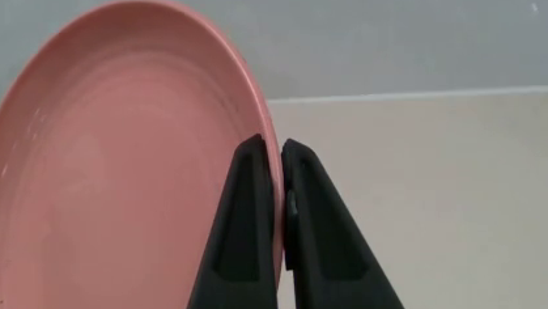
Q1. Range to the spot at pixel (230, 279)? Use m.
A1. 0.08

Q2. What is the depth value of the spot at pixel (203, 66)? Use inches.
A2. 6

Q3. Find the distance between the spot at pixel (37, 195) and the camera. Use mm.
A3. 176

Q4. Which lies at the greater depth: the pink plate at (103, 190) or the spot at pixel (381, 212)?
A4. spot at pixel (381, 212)

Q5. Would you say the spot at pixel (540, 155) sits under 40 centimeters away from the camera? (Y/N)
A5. N

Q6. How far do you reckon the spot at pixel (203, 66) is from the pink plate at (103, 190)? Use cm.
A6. 7

